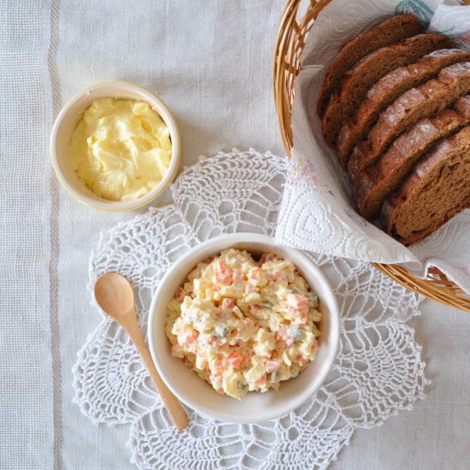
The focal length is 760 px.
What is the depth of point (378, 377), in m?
0.55
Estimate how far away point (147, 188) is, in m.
0.53
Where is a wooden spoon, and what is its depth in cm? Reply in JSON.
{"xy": [126, 315], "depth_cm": 54.2}
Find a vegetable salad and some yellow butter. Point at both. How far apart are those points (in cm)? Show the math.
Vegetable salad: at (244, 322), depth ≈ 47.8 cm
Yellow butter: at (120, 149), depth ≈ 53.1 cm
Gap across the image ≈ 14.4 cm
Depth gap = 53.1 - 47.8 = 5.3 cm
Distance = √(gap across the image² + depth gap²) = √(14.4² + 5.3²) = 15.3 cm
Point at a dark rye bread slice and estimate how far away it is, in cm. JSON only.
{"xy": [371, 77], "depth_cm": 50.5}
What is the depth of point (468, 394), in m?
0.56
